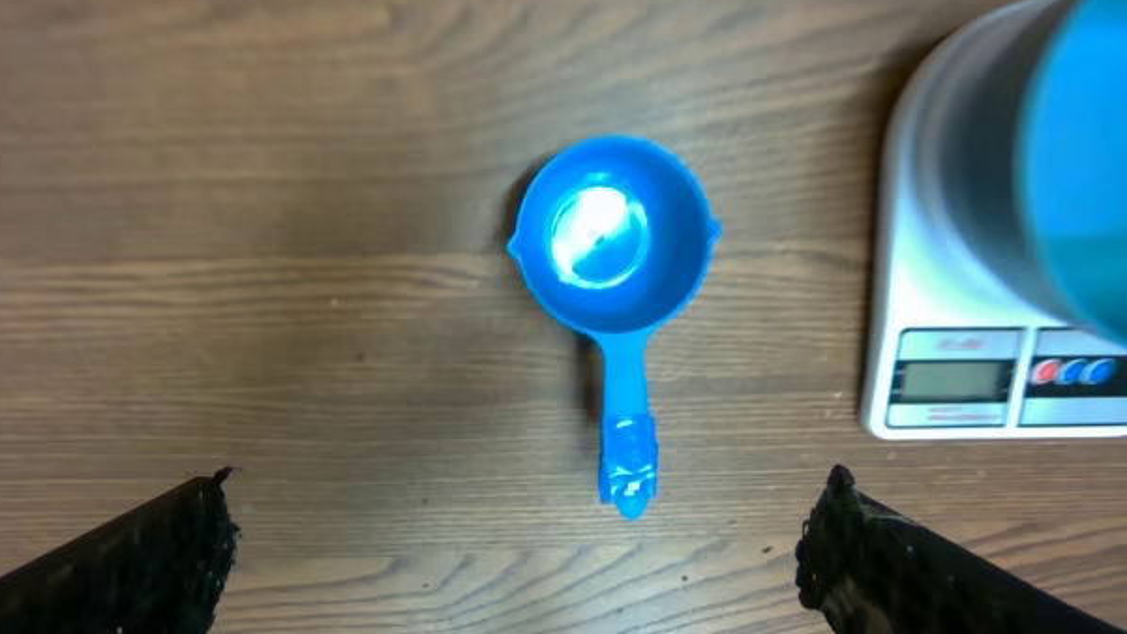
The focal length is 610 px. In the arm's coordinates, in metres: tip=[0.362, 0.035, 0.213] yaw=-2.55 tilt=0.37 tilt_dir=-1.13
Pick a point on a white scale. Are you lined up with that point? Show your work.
White scale: at (987, 372)
Spot straight below the gripper: (501, 323)
Gap right in the picture ≈ 0.251 m
Gap up in the picture ≈ -0.022 m
Picture right, in the arm's axes = (cos(yaw), sin(yaw)) = (cos(-2.55), sin(-2.55)) = (-0.830, -0.558)
Picture up, in the arm's axes = (-sin(yaw), cos(yaw)) = (0.558, -0.830)
Move = gap right × picture right + gap up × picture up = 0.251 × (-0.830, -0.558) + (-0.022) × (0.558, -0.830) = (-0.221, -0.122) m
New position = tip + move = (0.362, 0.035) + (-0.221, -0.122) = (0.141, -0.087) m
Length of the move = √((-0.221)² + (-0.122)²) = 0.252 m
Lined up (within 0.02 m)? 0.252 ≥ 0.02, so no
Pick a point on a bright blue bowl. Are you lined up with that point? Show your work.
Bright blue bowl: at (616, 231)
Spot straight below the gripper: (501, 323)
Gap right in the picture ≈ 0.058 m
Gap up in the picture ≈ 0.048 m
Picture right, in the arm's axes = (cos(yaw), sin(yaw)) = (cos(-2.55), sin(-2.55)) = (-0.830, -0.558)
Picture up, in the arm's axes = (-sin(yaw), cos(yaw)) = (0.558, -0.830)
Move = gap right × picture right + gap up × picture up = 0.058 × (-0.830, -0.558) + 0.048 × (0.558, -0.830) = (-0.021, -0.072) m
New position = tip + move = (0.362, 0.035) + (-0.021, -0.072) = (0.341, -0.037) m
Length of the move = √((-0.021)² + (-0.072)²) = 0.075 m
Lined up (within 0.02 m)? 0.075 ≥ 0.02, so no
